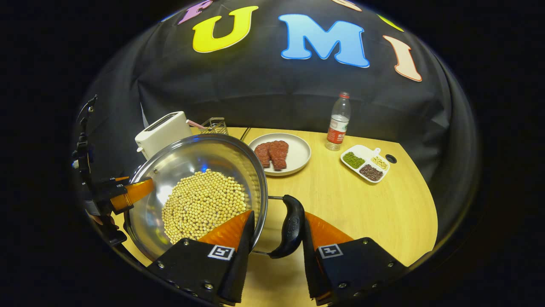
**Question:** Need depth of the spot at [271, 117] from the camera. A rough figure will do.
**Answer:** 22 in.

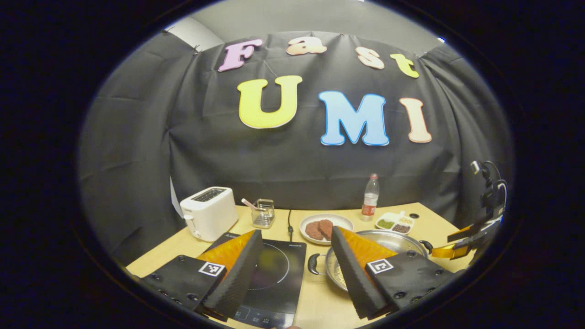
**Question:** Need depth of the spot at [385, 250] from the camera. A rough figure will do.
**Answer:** 3 in.

